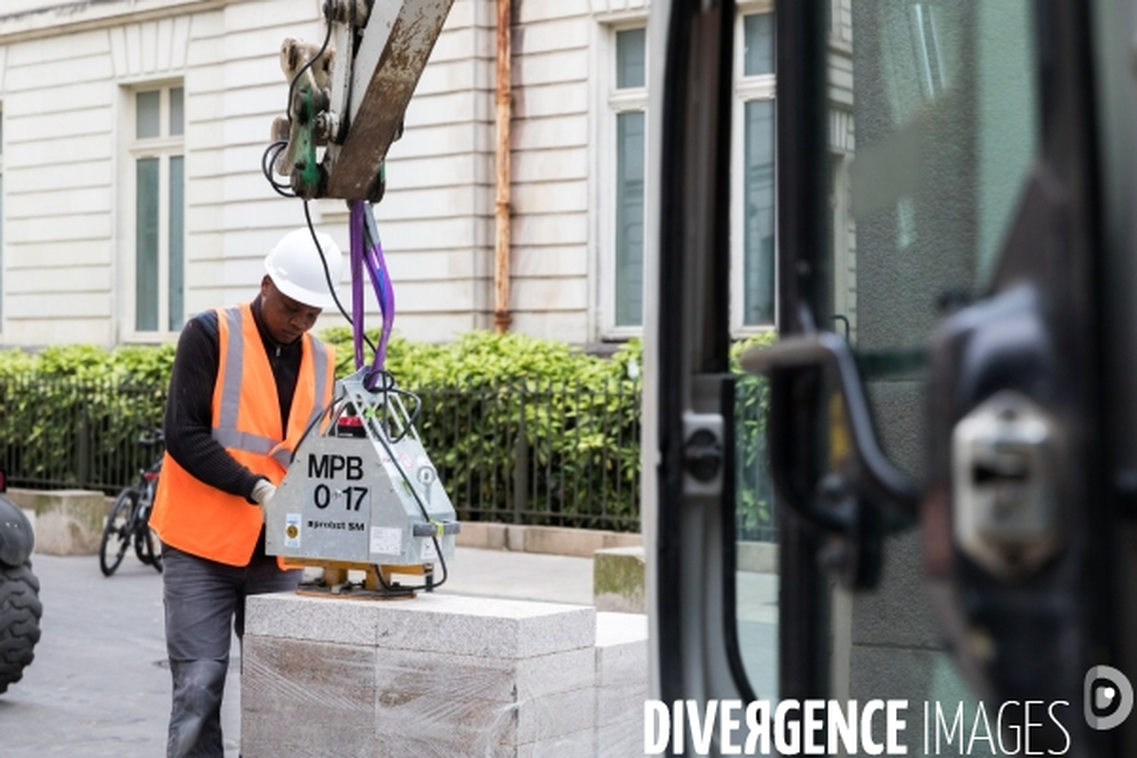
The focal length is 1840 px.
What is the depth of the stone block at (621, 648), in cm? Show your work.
Endpoints: (622, 613), (621, 685)
Actual size ≈ 21.6 cm
Apparent size = √((622 - 621)² + (685 - 613)²) = 72 px
Depth = focal length × actual size / apparent size = 1840 × 21.6 / 72 = 552.0 cm
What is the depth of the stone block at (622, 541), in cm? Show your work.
Endpoints: (602, 539), (642, 539)
Actual size ≈ 30.5 cm
Apparent size = 642 - 602 = 40 px
Depth = focal length × actual size / apparent size = 1840 × 30.5 / 40 = 1403.0 cm
